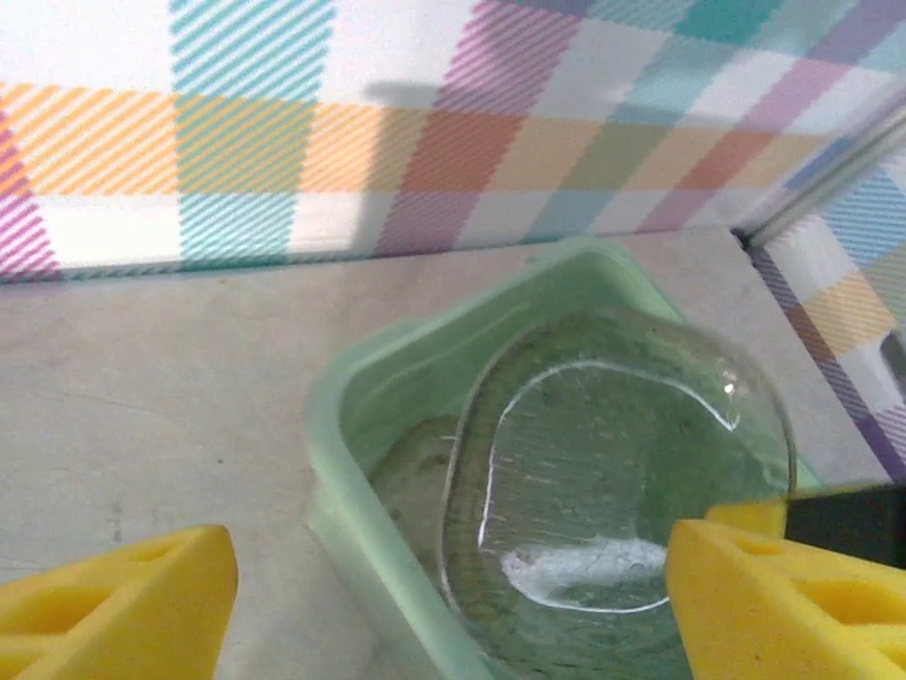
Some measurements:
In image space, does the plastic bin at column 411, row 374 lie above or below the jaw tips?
above

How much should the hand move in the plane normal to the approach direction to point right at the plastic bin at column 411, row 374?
left 2.0 centimetres, down 8.8 centimetres

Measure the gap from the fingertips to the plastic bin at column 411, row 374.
23.6 centimetres

